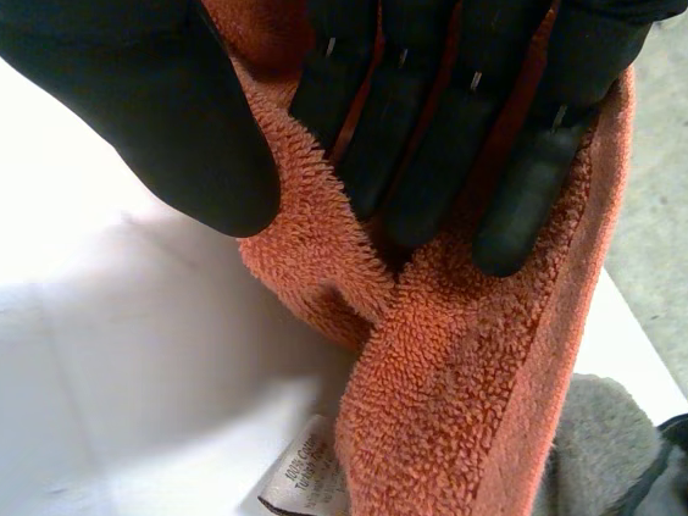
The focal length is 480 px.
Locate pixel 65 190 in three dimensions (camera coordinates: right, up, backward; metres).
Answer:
(-0.082, 0.020, -0.142)

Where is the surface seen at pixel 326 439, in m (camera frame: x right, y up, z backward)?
(-0.006, -0.059, -0.156)

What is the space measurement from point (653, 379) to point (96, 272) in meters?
0.502

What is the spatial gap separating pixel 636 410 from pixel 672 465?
2.8 cm

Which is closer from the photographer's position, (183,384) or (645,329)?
(183,384)

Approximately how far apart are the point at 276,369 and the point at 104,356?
0.052m

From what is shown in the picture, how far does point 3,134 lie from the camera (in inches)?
5.40

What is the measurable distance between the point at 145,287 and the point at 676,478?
22.6cm

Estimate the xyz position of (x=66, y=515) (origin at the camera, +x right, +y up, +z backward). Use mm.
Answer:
(-65, -61, -113)

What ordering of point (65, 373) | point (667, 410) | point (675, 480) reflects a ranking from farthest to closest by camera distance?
point (667, 410)
point (675, 480)
point (65, 373)

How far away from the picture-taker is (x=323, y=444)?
0.156 meters

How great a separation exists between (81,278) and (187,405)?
0.047 metres

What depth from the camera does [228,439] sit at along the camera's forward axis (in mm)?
143

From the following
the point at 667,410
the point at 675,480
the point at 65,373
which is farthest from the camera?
the point at 667,410

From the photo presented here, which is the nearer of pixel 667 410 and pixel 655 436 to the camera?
pixel 655 436

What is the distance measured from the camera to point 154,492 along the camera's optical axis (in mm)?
126

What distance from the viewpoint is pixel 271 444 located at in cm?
15.1

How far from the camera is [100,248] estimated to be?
14.2 cm

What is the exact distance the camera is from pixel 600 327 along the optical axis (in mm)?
419

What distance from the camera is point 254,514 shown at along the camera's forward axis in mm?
138

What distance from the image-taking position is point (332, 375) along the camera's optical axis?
0.560 feet

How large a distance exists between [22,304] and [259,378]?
0.227 ft

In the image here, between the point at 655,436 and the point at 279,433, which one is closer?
the point at 279,433
